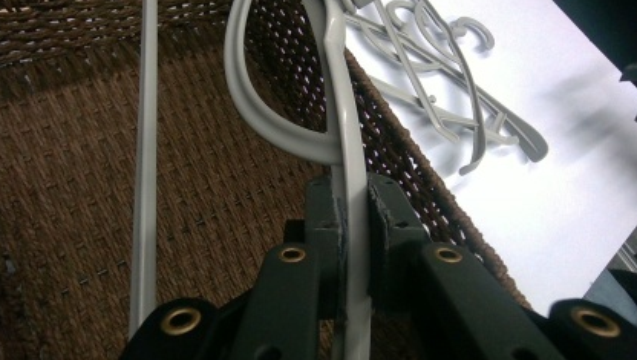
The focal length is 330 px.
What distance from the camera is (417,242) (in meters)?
0.08

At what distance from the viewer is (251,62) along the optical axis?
0.34 m

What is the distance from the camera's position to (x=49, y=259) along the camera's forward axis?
232mm

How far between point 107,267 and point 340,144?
22.0 centimetres

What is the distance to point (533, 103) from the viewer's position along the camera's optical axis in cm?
47.6

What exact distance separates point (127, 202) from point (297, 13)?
0.20 m

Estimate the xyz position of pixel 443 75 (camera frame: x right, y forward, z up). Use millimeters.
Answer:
(165, 439, 138)

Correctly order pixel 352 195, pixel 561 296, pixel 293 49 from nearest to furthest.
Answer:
pixel 352 195, pixel 293 49, pixel 561 296

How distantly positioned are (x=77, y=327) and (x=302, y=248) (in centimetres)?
23.1

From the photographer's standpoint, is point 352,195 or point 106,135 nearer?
point 352,195

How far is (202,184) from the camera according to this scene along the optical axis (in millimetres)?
281

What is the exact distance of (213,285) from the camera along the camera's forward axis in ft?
0.83

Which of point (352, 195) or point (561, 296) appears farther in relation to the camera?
point (561, 296)

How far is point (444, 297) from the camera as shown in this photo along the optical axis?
0.06 meters

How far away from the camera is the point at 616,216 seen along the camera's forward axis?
428 millimetres

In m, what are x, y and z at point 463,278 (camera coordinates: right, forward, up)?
(0.028, 0.065, -0.019)

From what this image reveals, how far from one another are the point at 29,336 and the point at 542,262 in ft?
1.50

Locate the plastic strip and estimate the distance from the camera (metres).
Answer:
(357,227), 0.093 metres
